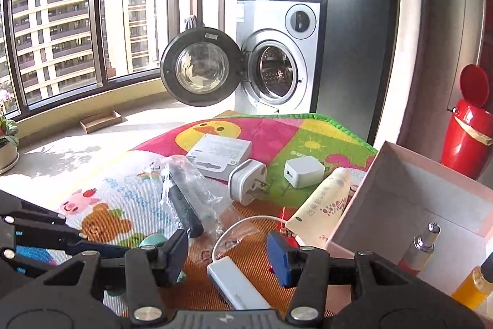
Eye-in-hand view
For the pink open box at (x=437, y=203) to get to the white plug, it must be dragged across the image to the left.
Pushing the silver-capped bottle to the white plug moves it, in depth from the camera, farther
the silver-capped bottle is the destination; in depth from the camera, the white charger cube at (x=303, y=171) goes closer
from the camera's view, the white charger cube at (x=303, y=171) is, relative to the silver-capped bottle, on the left.
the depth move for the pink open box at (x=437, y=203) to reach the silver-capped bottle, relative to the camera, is closer
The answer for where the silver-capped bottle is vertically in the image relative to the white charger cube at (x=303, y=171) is down.
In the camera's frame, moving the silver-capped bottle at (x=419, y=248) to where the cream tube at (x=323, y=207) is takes 2in left, 1in up and 4in forward.
